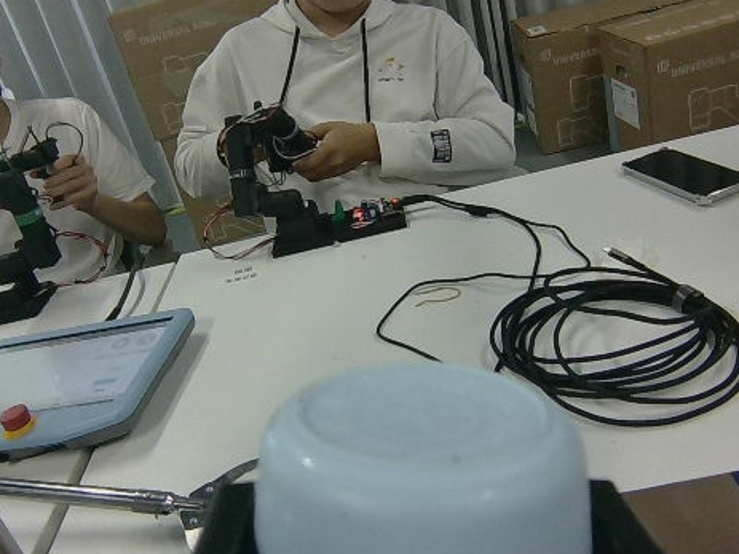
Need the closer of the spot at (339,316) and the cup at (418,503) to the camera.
The cup at (418,503) is the nearer one.
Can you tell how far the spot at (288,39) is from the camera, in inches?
Close to 53.0 in.
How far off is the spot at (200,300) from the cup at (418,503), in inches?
Around 36.2 in.
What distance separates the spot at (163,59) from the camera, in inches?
105.7 in from the camera.
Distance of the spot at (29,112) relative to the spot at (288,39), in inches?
Straight line: 20.2 in.
